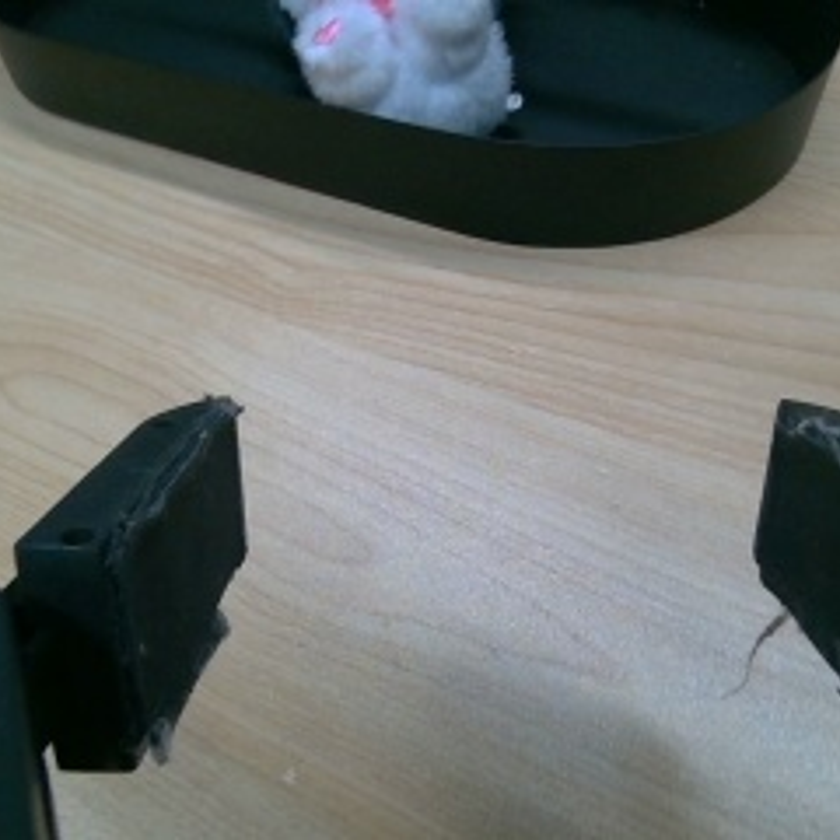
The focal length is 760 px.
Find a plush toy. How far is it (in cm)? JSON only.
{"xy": [407, 61], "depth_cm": 20.4}
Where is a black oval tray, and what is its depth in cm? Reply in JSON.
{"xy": [670, 85], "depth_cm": 24.2}
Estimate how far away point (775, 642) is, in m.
0.13
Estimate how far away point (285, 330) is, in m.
0.19
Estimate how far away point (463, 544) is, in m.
0.15
